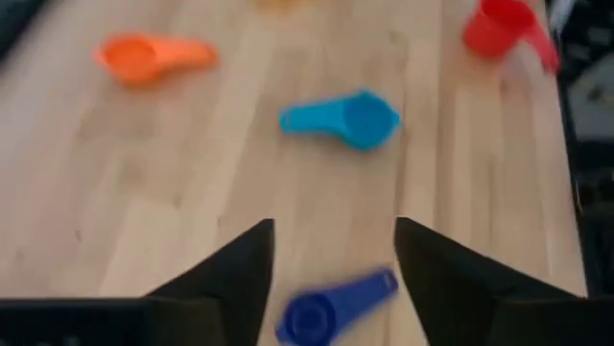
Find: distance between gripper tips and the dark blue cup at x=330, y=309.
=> 203 mm
